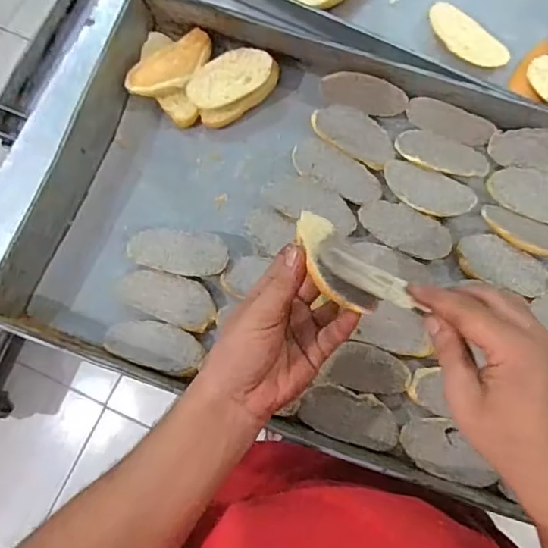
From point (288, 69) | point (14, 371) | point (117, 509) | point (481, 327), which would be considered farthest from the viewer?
point (14, 371)

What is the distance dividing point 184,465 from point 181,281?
206 mm

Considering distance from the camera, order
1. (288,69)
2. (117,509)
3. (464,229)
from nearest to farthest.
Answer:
(117,509) < (464,229) < (288,69)

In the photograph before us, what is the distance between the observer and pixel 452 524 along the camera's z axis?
1.395ft

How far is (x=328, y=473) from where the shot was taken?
1.700 feet

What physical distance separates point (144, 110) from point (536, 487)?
0.52 m

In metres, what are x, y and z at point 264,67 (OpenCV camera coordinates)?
(-0.009, -0.212, 0.565)

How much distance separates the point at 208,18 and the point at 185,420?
41.0cm

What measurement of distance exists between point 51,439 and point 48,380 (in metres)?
0.15

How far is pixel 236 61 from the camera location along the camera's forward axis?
572mm

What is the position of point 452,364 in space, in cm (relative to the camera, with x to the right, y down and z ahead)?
(11.8, 6.0, 35.1)

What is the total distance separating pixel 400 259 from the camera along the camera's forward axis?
53.2cm

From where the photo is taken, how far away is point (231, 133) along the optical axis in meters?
0.60

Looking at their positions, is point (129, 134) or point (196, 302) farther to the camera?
point (129, 134)

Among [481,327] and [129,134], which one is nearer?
[481,327]

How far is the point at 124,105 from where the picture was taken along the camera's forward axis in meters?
0.61

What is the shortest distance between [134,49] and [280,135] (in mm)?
177

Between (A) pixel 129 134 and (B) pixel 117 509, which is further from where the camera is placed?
(A) pixel 129 134

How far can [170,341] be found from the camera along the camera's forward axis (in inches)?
21.55

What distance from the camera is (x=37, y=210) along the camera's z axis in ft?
1.78

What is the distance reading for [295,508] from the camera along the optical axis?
39.9cm

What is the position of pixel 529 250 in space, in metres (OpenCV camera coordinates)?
(0.252, -0.023, 0.513)

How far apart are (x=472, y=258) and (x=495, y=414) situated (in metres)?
0.23
